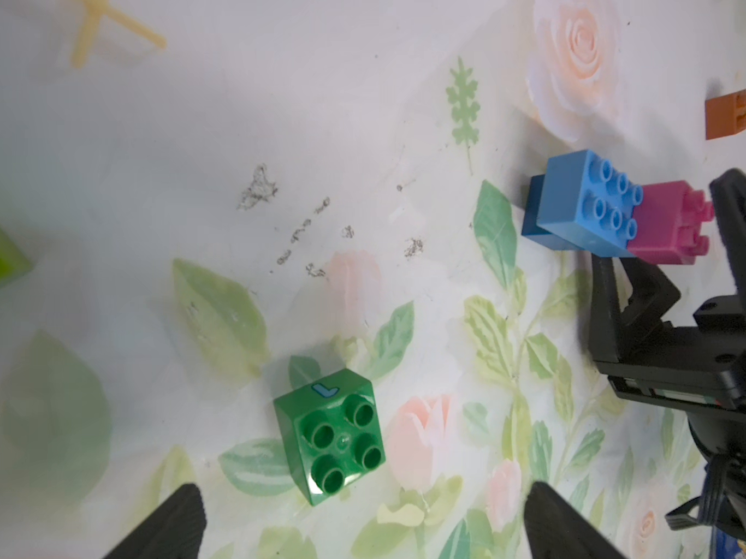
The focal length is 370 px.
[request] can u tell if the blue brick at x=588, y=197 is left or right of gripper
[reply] right
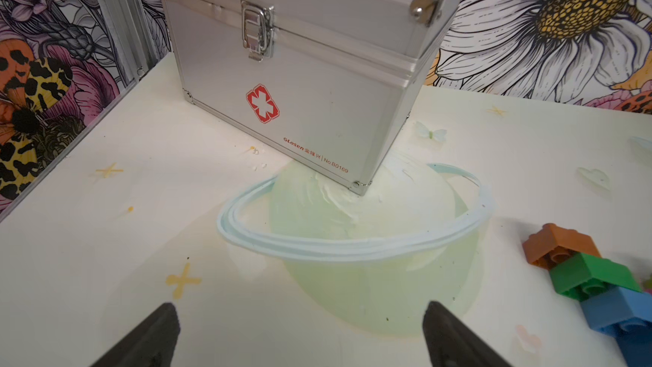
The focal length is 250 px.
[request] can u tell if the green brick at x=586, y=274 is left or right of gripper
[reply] right
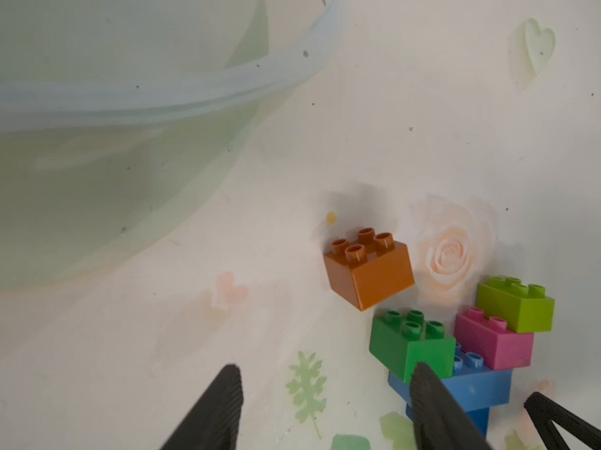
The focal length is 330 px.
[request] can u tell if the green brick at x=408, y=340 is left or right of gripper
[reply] right
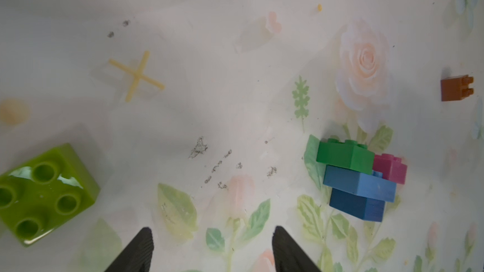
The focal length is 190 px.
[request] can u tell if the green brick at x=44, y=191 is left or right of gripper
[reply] left
